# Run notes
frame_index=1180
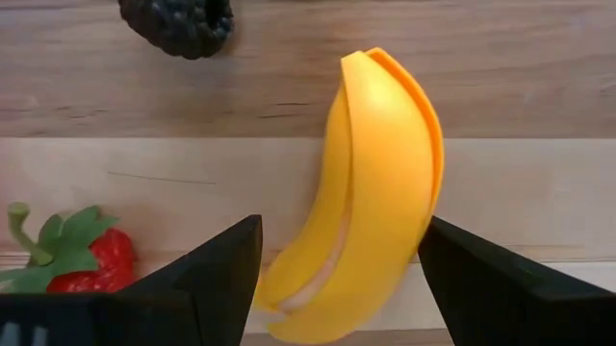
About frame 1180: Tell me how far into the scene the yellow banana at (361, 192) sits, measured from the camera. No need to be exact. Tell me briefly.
82mm, roughly.
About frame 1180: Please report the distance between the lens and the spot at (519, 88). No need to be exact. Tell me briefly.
Its depth is about 100mm.
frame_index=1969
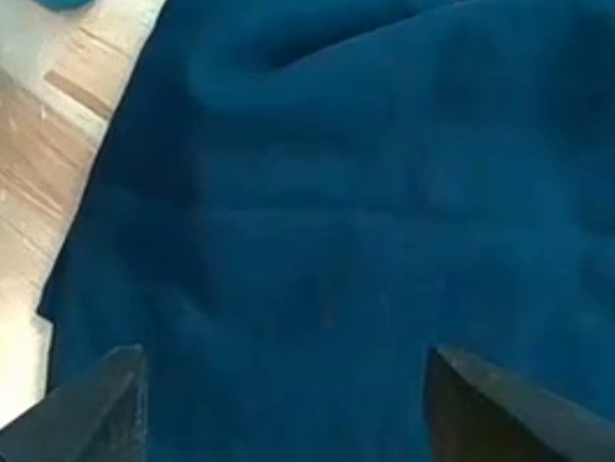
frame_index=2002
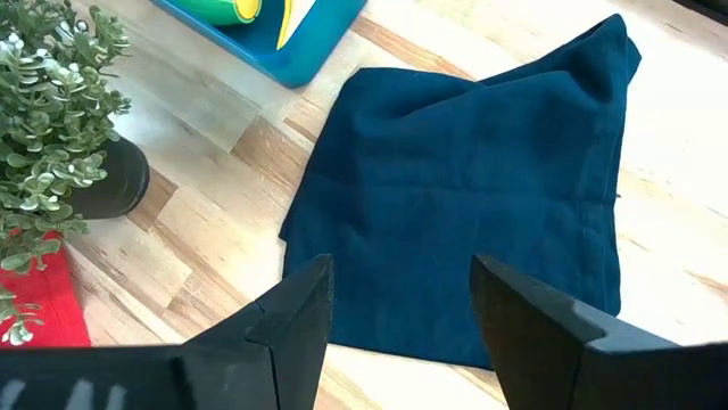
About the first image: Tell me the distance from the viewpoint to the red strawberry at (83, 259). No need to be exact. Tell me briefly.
89mm from the camera.
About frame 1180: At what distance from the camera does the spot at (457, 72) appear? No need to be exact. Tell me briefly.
Close to 98mm.
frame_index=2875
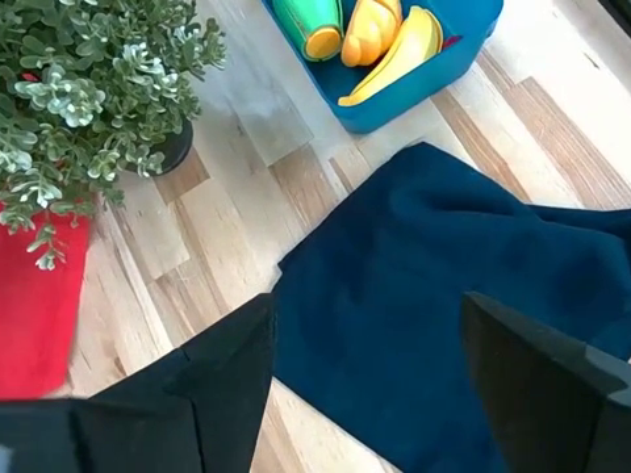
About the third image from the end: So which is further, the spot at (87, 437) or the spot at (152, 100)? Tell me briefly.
I'd go with the spot at (152, 100).
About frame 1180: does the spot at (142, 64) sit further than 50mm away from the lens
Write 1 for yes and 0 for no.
1
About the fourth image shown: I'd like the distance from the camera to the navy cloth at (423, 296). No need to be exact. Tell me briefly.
Estimated at 286mm.
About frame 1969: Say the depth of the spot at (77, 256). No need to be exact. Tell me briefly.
The depth is 262mm.
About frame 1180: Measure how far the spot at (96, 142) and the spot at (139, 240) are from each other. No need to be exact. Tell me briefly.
39mm
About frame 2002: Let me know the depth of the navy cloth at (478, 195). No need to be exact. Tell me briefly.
About 255mm from the camera.
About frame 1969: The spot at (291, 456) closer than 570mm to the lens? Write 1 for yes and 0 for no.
1
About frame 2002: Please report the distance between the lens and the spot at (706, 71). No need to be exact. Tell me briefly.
Roughly 257mm from the viewpoint.
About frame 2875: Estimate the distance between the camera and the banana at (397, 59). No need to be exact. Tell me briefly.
295mm from the camera.
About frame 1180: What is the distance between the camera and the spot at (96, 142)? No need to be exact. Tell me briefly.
The spot at (96, 142) sits about 101mm away.
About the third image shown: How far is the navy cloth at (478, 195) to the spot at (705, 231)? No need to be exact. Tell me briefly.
They're about 152mm apart.
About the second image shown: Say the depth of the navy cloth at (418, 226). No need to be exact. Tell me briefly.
261mm.
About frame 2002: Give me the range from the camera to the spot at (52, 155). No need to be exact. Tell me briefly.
The spot at (52, 155) sits about 165mm away.
